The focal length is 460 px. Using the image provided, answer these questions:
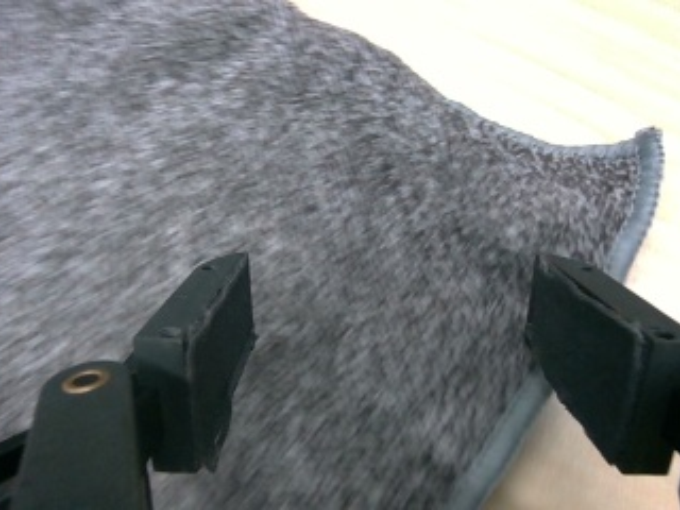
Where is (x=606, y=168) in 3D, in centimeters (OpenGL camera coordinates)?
(6.1, 2.0, -10.4)

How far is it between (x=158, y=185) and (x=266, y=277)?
0.040 meters

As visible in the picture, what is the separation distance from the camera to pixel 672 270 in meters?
0.113

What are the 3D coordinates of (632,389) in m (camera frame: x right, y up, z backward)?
(0.041, -0.019, -0.064)

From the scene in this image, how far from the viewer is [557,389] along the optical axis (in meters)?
0.082

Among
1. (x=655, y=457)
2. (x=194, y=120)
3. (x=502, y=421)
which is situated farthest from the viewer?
(x=194, y=120)

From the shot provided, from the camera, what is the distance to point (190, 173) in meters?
0.117

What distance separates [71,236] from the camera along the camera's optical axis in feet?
0.364

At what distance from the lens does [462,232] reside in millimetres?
101

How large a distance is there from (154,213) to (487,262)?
79 mm

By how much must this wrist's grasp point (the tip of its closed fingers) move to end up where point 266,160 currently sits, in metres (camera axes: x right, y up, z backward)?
(-0.030, 0.030, -0.005)

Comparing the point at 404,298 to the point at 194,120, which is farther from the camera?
the point at 194,120

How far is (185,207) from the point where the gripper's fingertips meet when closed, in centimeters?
5.2

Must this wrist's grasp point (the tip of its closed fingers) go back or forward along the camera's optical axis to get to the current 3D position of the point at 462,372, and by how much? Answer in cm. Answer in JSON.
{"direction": "back", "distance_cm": 2.1}

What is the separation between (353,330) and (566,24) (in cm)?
12.0

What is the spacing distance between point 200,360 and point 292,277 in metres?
0.037

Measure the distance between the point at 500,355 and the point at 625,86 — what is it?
9.6cm

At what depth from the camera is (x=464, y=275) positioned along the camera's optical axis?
3.86 inches

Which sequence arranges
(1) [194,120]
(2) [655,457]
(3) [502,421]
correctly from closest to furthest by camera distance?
(2) [655,457], (3) [502,421], (1) [194,120]

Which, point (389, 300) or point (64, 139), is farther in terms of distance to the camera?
point (64, 139)

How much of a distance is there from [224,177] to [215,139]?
1.4 centimetres

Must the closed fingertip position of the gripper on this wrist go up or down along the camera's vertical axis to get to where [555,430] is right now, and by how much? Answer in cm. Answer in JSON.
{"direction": "down", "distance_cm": 3.0}

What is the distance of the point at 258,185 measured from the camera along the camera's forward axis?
113 millimetres

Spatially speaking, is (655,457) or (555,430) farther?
(555,430)

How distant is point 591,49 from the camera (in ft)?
0.452

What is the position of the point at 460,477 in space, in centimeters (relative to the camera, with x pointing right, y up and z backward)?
(2.2, -4.1, -8.4)

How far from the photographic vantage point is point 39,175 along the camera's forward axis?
4.82 inches
